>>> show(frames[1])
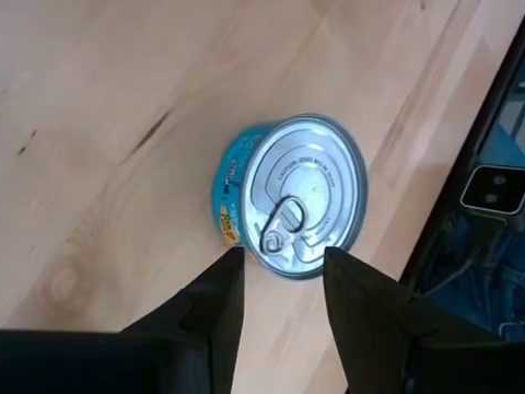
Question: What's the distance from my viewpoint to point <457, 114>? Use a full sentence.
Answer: From the look of it, point <457, 114> is 12.6 inches from the camera.

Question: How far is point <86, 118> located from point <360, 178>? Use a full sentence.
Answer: The vector from point <86, 118> to point <360, 178> has a length of 5.6 inches.

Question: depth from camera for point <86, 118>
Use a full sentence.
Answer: The camera's distance to point <86, 118> comes out to 5.8 inches.

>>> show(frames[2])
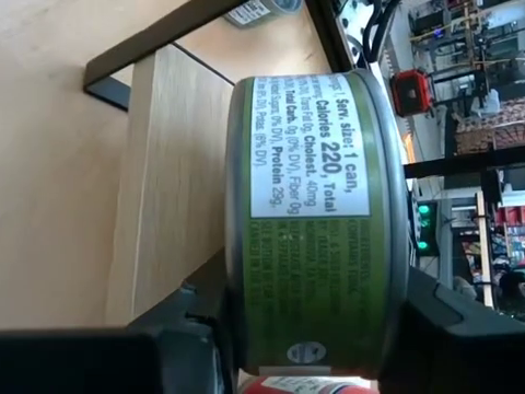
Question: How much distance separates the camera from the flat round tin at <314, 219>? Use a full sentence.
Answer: From the look of it, the flat round tin at <314, 219> is 2.6 inches from the camera.

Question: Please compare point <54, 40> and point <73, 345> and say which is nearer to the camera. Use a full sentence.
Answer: In this photo, of point <54, 40> and point <73, 345>, the one closer to the camera is point <73, 345>.

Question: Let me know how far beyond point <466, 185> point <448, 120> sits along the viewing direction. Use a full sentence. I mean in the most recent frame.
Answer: Seen from the camera, point <448, 120> lies further off than point <466, 185> by about 34.3 inches.

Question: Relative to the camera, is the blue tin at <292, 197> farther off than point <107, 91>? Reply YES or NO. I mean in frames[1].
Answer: YES

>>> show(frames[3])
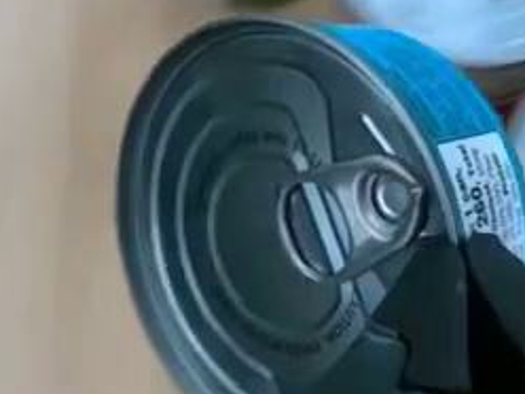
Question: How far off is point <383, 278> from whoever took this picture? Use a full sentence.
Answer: Point <383, 278> appears at a camera distance of 4.7 inches.

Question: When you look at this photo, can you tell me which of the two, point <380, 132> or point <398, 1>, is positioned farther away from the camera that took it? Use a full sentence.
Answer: Seen from the camera, of point <380, 132> and point <398, 1> the further one is point <398, 1>.

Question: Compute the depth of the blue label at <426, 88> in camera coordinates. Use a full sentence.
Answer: The blue label at <426, 88> is at a depth of 4.7 inches.

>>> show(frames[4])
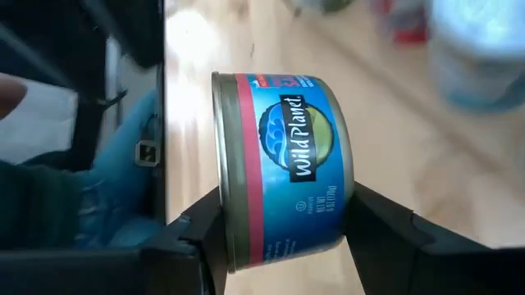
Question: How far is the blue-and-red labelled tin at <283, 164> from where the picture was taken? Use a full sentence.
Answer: Relative to the camera, the blue-and-red labelled tin at <283, 164> sits at a depth of 3.3 inches.

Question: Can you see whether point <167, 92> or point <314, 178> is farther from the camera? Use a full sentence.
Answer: Between point <167, 92> and point <314, 178>, the object deeper in the scene is point <167, 92>.

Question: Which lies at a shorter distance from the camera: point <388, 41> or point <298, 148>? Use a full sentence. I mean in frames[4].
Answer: Of point <388, 41> and point <298, 148>, the lower depth value goes to point <298, 148>.

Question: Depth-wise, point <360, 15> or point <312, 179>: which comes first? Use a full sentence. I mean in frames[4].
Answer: For point <360, 15> versus point <312, 179>, closer to the camera is point <312, 179>.

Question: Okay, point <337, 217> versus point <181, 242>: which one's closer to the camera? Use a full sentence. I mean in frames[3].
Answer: Between point <337, 217> and point <181, 242>, the lens is nearest to point <337, 217>.

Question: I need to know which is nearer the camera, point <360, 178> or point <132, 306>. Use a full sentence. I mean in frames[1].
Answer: Measured from the camera, the closer of point <360, 178> and point <132, 306> is point <132, 306>.

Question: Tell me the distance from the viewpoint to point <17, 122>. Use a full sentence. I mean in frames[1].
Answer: The camera is separated from point <17, 122> by 5.3 inches.

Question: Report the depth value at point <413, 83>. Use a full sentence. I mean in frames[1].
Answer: From where the picture was taken, point <413, 83> is about 10.9 inches away.

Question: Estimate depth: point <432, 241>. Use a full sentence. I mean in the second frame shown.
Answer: Along the camera's viewing axis, point <432, 241> is 124.5 inches out.

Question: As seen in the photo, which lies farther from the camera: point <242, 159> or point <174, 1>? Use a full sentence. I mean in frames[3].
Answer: Between point <174, 1> and point <242, 159>, the one that lies farther from the camera is point <174, 1>.

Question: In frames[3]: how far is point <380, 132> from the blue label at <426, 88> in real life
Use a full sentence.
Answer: The distance of the blue label at <426, 88> from point <380, 132> is about 0.5 inches.

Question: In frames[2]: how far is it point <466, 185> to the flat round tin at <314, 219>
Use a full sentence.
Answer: Going straight from point <466, 185> to the flat round tin at <314, 219> covers 165.6 inches.

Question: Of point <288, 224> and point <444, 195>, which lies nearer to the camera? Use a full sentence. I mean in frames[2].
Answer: Measured from the camera, the closer of point <288, 224> and point <444, 195> is point <288, 224>.

